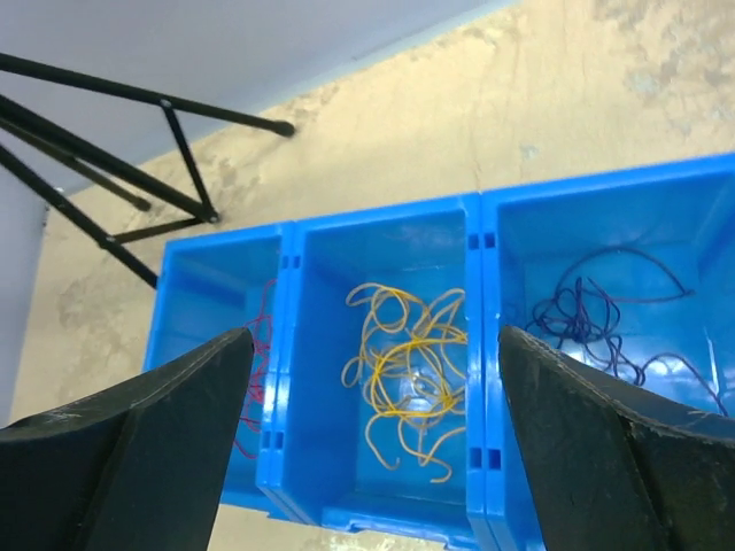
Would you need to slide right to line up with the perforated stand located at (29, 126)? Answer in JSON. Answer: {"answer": false}
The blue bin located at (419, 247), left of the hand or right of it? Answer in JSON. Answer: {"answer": "right"}
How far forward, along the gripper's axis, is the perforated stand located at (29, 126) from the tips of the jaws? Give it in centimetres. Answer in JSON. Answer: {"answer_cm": 26.0}
